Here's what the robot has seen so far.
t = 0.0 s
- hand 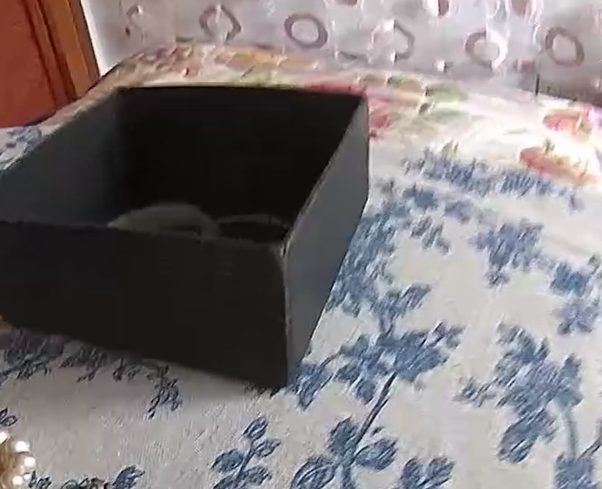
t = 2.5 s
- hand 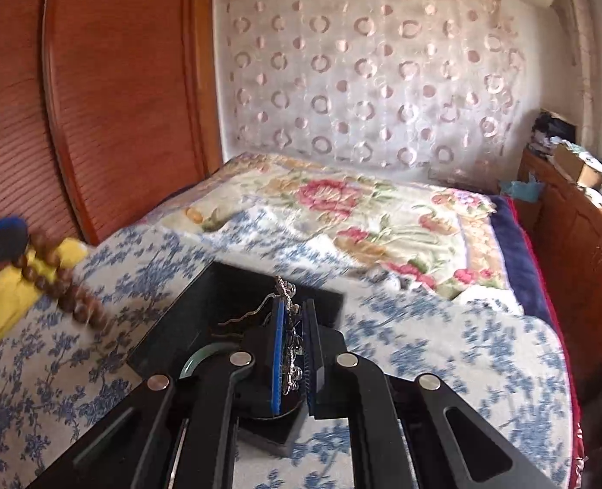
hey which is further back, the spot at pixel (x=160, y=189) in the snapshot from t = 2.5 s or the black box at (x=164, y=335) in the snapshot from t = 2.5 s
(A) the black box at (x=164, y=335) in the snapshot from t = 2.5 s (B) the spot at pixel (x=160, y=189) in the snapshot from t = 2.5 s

B

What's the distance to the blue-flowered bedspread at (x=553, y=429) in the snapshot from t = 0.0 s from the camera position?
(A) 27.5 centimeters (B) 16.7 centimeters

B

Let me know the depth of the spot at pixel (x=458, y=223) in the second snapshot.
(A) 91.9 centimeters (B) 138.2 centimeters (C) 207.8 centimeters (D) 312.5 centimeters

A

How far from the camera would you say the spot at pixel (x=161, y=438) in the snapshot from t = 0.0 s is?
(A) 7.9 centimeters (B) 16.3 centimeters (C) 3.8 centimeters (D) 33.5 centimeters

B

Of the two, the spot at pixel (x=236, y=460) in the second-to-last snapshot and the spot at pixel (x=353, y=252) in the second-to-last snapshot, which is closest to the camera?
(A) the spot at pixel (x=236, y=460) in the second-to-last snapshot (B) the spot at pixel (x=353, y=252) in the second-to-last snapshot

A

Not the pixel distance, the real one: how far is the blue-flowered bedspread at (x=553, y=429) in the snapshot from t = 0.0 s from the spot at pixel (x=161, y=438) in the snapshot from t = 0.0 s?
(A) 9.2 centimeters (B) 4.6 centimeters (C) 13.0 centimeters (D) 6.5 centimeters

C

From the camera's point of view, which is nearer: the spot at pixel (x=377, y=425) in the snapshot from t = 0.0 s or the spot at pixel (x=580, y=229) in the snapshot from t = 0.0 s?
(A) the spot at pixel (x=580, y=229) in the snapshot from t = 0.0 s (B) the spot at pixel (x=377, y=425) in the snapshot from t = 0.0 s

B

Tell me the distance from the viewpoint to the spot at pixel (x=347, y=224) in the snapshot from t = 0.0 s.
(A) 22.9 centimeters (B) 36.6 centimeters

A

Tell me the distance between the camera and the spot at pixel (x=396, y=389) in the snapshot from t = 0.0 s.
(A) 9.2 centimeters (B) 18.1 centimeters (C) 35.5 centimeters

B

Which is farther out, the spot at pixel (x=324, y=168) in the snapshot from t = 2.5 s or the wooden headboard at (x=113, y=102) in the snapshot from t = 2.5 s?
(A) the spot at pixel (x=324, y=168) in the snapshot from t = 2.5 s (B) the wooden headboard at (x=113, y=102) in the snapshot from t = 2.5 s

A

